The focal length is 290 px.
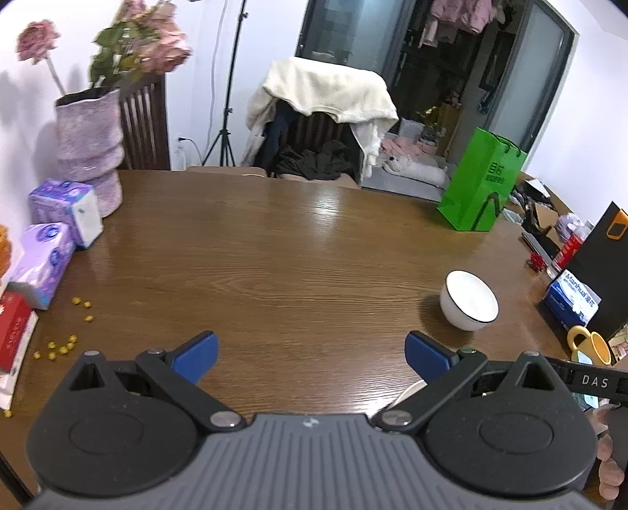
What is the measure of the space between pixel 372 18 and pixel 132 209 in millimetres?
1961

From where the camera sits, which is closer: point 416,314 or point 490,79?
point 416,314

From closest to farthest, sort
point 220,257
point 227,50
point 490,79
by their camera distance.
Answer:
point 220,257, point 227,50, point 490,79

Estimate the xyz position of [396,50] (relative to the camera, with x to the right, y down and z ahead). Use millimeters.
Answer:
(583, -1467, 1589)

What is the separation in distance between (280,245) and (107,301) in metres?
0.314

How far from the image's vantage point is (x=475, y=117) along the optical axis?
9.981 ft

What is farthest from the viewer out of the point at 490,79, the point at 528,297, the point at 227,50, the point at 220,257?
the point at 490,79

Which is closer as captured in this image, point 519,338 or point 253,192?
point 519,338

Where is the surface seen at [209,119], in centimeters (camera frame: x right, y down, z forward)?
(-61.0, -84.2, 151.7)

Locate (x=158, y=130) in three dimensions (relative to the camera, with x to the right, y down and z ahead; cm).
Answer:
(-58.2, -49.8, 92.2)

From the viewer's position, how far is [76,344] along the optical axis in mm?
293

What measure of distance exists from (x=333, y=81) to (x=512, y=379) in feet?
4.526

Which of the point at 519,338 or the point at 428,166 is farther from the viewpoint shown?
the point at 428,166

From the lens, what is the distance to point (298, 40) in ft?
4.788

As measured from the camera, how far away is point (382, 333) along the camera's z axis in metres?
0.435

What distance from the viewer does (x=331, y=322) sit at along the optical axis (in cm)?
43.0

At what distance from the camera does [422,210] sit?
30.13 inches

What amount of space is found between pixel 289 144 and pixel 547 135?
2574 mm

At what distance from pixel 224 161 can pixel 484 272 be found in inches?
63.11

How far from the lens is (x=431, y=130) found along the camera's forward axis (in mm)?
3528

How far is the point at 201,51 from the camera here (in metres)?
1.207

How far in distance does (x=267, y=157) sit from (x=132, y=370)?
135.3cm

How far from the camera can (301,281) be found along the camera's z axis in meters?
0.478
